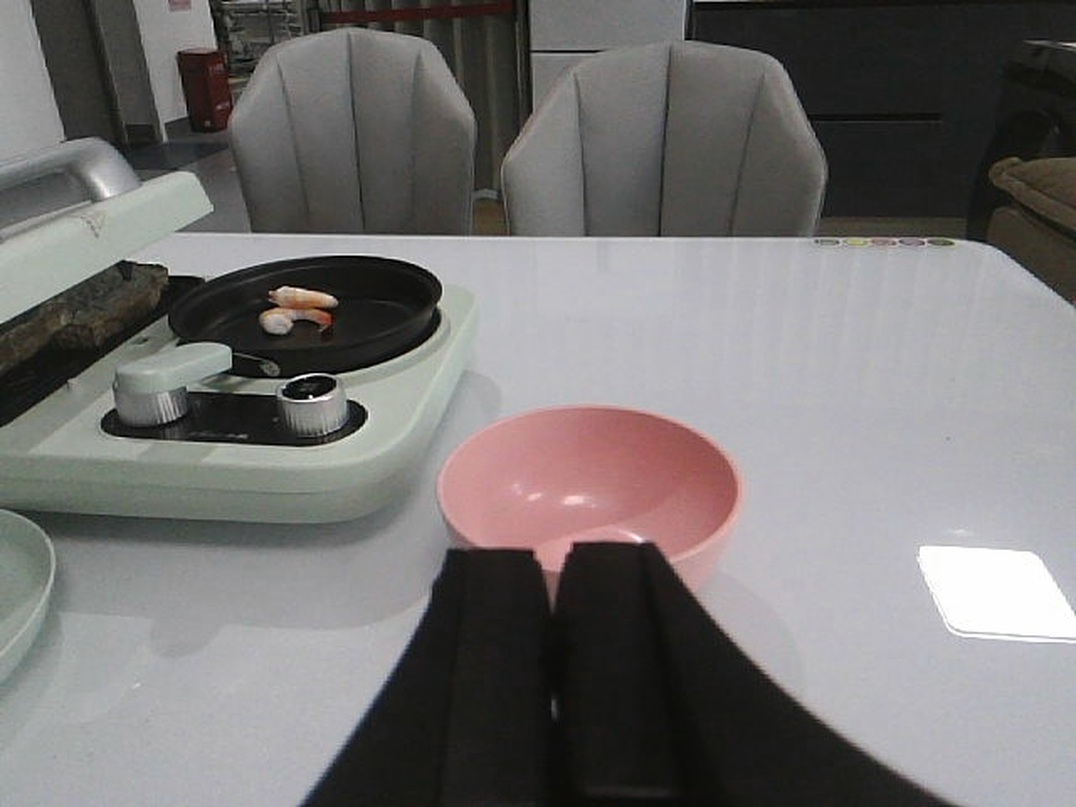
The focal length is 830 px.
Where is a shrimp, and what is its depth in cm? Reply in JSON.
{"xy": [274, 320], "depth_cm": 52.1}
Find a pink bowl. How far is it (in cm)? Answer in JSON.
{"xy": [547, 479], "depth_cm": 43.5}
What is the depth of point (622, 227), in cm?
132.5
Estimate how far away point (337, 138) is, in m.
1.730
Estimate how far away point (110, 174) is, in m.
0.493
